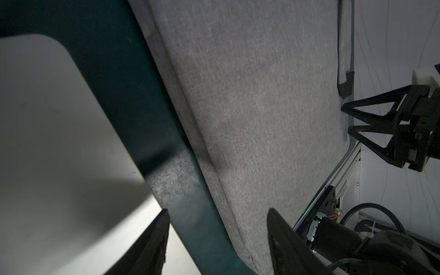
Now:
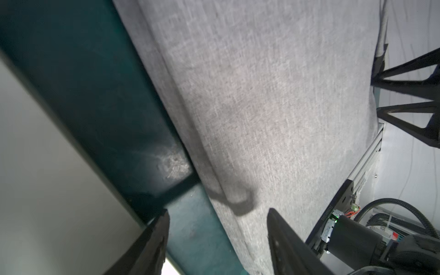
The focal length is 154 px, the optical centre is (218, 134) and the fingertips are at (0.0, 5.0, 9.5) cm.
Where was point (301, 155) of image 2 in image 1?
[279, 158]
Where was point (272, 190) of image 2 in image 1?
[257, 185]
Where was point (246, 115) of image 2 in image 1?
[236, 129]
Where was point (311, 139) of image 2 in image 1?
[286, 146]
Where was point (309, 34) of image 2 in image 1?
[279, 73]
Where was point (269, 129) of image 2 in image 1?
[253, 138]
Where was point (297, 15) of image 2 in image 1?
[269, 62]
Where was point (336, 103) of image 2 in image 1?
[304, 119]
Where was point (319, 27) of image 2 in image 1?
[286, 68]
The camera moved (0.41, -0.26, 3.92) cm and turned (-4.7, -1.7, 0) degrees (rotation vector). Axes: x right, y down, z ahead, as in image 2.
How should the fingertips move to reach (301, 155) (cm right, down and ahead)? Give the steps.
Same point in image 1: (279, 158)
Lens distortion: small
Corrected for the turn = (279, 158) rotated by (4.7, 1.7, 0) degrees = (284, 145)
Shift in x = 284 − 301 = -17 px
Pixels from centre = 284 − 218 = 66 px
Depth = (focal length × move right − pixels from centre × move ahead) ÷ shift = (154 × 0.41 − 66 × 3.92) ÷ (-17) = (63.14 − 258.72) ÷ (-17) = -195.58 ÷ (-17) = 11.5 cm
Right of the camera = (x − centre x) × depth ÷ focal length = (301 − 218) × 11.5 ÷ 154 = 6.2 cm
Down from the camera = (y − centre y) × depth ÷ focal length = (155 − 134) × 11.5 ÷ 154 = 1.6 cm
From the fingertips = (right, down, depth) − fingertips = (6.2, 1.6, 11.5) − (0.0, 5.0, 9.5) = (6.2, -3.4, 2.0) cm
Between the fingers? no
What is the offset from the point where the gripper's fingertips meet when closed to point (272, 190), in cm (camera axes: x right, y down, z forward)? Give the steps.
Same point in image 1: (257, 185)
Lens distortion: small, but non-square pixels can throw off triangulation
Depth by eye ≈ 11.3 cm
Right of the camera ≈ 4.0 cm
Down from the camera ≈ 3.9 cm
From the fingertips = (right, down, depth) − fingertips = (4.0, 3.9, 11.3) − (0.0, 5.0, 9.5) = (4.0, -1.1, 1.8) cm
Between the fingers? no
